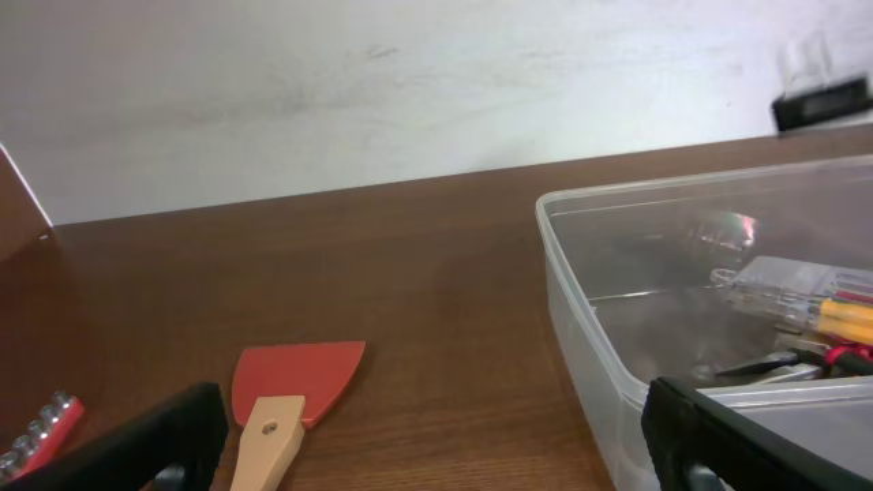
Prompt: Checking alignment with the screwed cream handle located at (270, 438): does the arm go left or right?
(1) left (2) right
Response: 1

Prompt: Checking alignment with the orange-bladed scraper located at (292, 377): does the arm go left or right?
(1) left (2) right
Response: 1

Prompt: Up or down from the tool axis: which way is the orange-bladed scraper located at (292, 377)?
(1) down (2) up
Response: 1

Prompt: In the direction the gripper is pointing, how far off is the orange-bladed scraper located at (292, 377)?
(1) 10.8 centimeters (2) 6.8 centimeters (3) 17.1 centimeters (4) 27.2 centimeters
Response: 3

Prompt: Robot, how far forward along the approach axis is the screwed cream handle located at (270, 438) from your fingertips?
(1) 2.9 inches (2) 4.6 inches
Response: 2

